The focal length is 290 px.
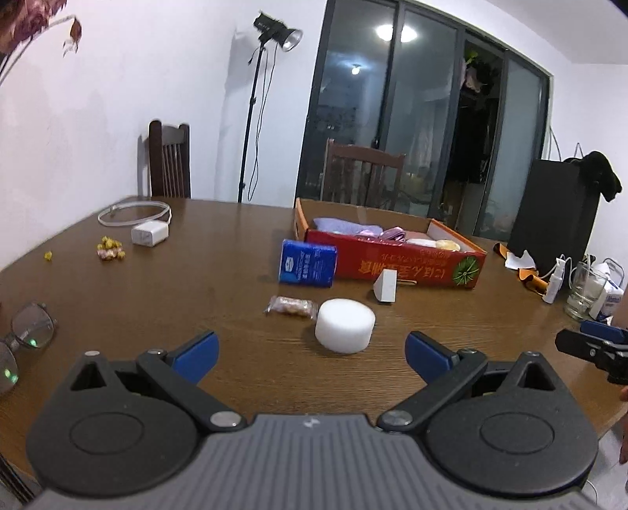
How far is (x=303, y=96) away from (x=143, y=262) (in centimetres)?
185.3

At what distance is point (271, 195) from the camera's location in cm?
206.6

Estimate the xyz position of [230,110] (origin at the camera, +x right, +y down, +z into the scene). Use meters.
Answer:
(-0.566, -1.046, 1.771)

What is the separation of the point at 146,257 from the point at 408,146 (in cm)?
218.6

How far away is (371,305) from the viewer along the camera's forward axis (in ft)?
1.24

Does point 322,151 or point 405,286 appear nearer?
point 405,286

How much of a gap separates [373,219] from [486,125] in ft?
7.66

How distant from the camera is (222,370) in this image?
0.23m

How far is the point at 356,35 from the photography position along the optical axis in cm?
171.3

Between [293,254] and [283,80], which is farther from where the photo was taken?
[283,80]

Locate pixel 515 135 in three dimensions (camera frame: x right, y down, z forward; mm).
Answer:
(1875, -1183, 2050)

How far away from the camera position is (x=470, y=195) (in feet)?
7.88

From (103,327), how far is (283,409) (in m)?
0.20

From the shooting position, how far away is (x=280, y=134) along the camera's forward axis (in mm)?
1898

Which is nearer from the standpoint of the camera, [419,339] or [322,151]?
[419,339]

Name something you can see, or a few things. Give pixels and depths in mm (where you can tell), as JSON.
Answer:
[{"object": "red cardboard box", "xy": [397, 267]}, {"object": "brown wooden tabletop", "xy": [196, 298], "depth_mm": 329}, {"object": "wrapped snack bar", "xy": [291, 305], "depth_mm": 327}]

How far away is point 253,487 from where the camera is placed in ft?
0.13

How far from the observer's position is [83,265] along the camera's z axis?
0.34 m
